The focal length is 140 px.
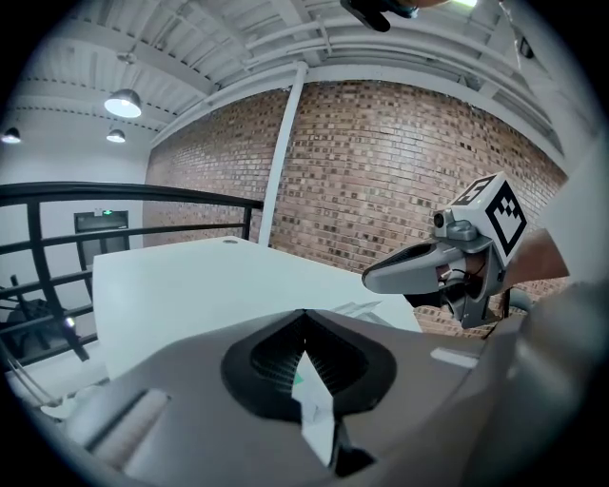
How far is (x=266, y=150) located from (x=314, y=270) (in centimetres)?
138.6

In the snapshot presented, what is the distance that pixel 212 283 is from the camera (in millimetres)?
287

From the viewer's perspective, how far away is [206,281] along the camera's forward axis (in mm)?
289

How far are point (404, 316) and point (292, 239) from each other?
1115 millimetres

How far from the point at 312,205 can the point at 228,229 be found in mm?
1062

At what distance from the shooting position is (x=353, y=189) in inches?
42.76

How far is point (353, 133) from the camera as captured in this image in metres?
1.017

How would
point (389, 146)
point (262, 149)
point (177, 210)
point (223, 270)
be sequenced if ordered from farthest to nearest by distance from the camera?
point (177, 210), point (262, 149), point (389, 146), point (223, 270)

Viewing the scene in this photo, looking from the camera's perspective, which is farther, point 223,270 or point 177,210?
point 177,210

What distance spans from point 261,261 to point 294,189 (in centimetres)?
95.1

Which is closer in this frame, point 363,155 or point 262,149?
point 363,155

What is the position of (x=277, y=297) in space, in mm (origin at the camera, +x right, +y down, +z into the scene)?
(-62, 124, 300)

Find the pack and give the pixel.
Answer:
(366,309)

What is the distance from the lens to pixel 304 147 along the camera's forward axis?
3.870ft

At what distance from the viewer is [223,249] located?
498 millimetres

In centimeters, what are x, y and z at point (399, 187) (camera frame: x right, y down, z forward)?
(72.3, -41.0, 96.1)

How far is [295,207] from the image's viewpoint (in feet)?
4.190

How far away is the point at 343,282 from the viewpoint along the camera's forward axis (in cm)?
43.4
